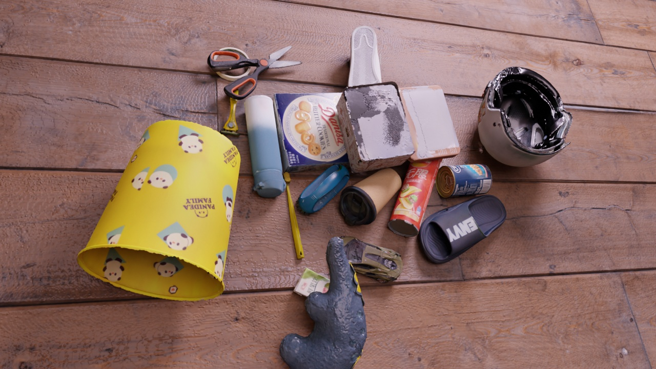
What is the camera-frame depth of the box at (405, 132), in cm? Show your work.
Opposite edges: (340, 131), (449, 113)
Real size across the line of sight ≈ 24.5 cm
Size in the image = √((449 − 340)² + (131 − 113)²) = 110 px
Focal length ≈ 470 px
Depth = focal length × real size / size in the image = 470 × 24.5 / 110 = 104.7 cm
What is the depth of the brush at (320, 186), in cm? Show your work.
Opposite edges: (300, 210), (347, 168)
Real size across the line of sight ≈ 13.2 cm
Size in the image = √((347 − 300)² + (210 − 168)²) = 63 px
Depth = focal length × real size / size in the image = 470 × 13.2 / 63 = 98.5 cm
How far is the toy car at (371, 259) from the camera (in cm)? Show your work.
Opposite edges: (343, 248), (402, 268)
Real size across the line of sight ≈ 13.0 cm
Size in the image = √((402 − 343)² + (268 − 248)²) = 62 px
Depth = focal length × real size / size in the image = 470 × 13.0 / 62 = 98.5 cm
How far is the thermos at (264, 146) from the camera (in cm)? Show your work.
Opposite edges: (259, 95), (270, 197)
Real size across the line of sight ≈ 21.9 cm
Size in the image = √((270 − 259)² + (197 − 95)²) = 103 px
Depth = focal length × real size / size in the image = 470 × 21.9 / 103 = 99.9 cm
